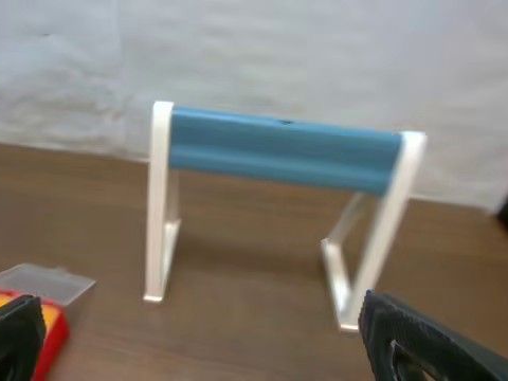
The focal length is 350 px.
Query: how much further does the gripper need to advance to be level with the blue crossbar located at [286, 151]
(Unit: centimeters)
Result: Approx. 30.3 cm.
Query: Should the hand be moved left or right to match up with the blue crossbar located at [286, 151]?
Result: Confirmed: right.
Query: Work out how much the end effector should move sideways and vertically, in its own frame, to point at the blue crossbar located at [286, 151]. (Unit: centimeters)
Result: It's 8.9 cm right and 7.3 cm down.
